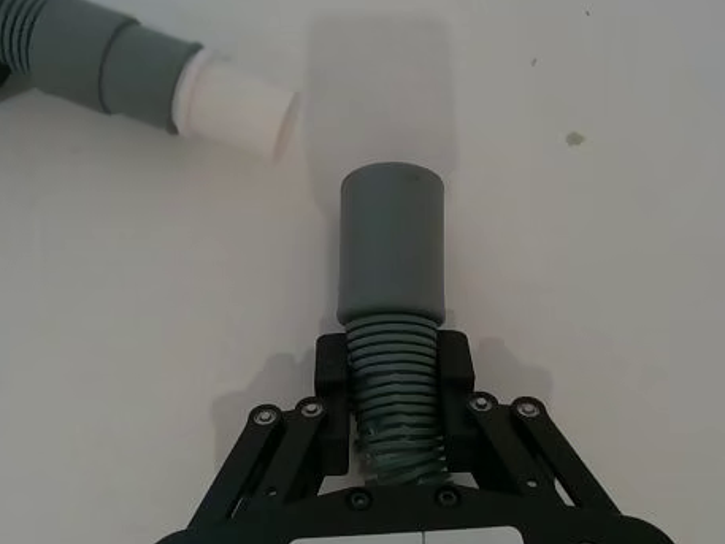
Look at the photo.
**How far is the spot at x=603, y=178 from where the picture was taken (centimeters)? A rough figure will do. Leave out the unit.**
16

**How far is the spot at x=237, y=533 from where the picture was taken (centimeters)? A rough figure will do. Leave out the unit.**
11

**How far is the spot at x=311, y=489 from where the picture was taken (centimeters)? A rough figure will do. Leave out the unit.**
14

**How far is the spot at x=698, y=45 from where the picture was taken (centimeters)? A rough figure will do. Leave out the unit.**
17

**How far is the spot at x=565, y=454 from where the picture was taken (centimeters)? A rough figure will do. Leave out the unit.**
13

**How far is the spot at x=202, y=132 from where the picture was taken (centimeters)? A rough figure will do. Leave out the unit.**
14

